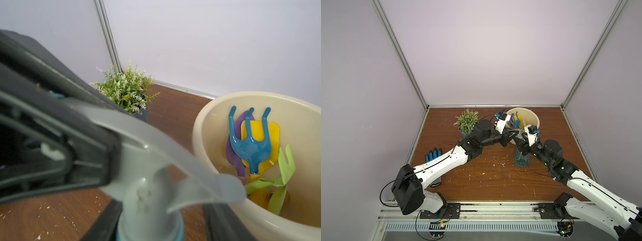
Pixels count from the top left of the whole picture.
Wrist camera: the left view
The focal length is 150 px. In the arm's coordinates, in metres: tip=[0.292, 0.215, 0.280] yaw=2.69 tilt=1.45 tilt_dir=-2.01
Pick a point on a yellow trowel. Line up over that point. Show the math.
Yellow trowel: pixel (271, 136)
Where the gripper would land: (160, 195)
Gap right in the image ≈ 0.192 m
Gap up in the image ≈ 0.160 m
Image right, in the arm's axes = (cos(yaw), sin(yaw)) = (cos(2.69), sin(2.69)) = (-0.900, 0.436)
Image up, in the arm's axes = (-sin(yaw), cos(yaw)) = (-0.436, -0.900)
Move = gap right * image right + gap up * image up = 0.192 * (-0.900, 0.436) + 0.160 * (-0.436, -0.900) = (-0.243, -0.060) m
Goal = tip + move = (0.292, 0.215) + (-0.243, -0.060) = (0.049, 0.155) m
Distance to move = sqrt((-0.243)^2 + (-0.060)^2) = 0.250 m
Lined up already (within 0.02 m)? 0.250 >= 0.02, so no
